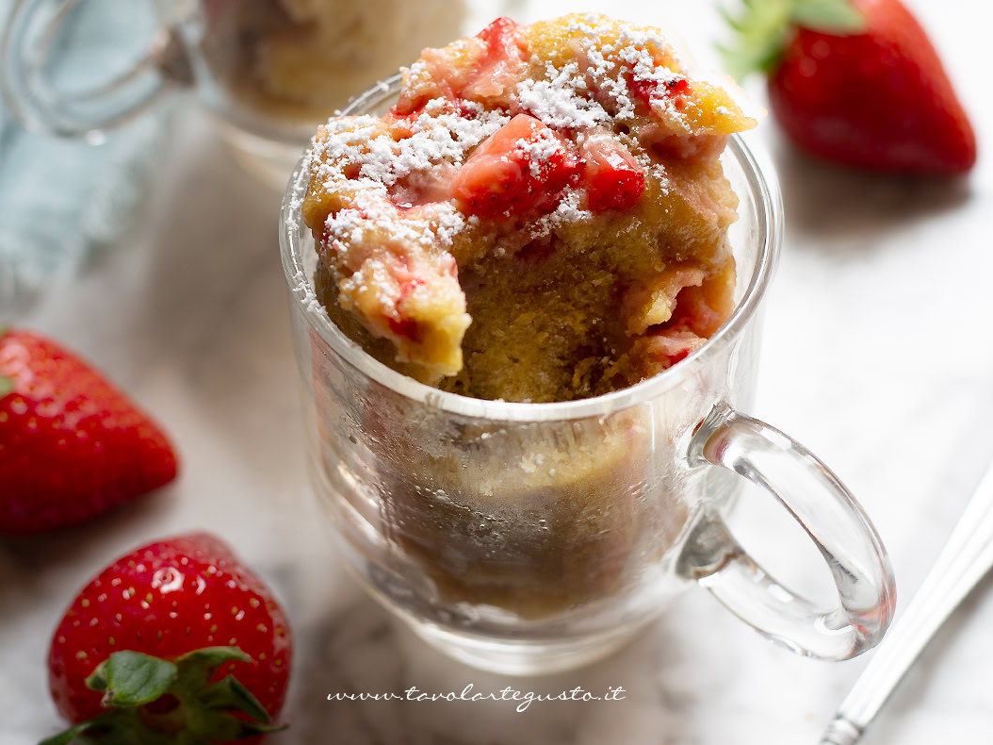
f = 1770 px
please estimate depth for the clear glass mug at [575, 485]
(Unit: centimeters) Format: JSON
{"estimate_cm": 26.5}
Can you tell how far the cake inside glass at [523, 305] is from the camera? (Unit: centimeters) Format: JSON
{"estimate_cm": 27.1}
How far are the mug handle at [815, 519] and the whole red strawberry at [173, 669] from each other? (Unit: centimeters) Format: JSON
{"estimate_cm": 10.9}
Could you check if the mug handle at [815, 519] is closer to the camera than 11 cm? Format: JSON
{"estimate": false}
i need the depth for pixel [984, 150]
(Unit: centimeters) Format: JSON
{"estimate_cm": 39.8}
